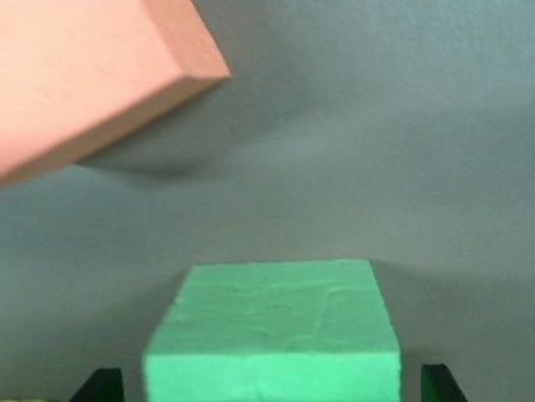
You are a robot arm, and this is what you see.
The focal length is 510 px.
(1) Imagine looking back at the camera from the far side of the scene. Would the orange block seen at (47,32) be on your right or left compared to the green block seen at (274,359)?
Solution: right
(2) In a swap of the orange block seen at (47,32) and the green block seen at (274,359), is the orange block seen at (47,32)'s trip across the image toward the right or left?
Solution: right
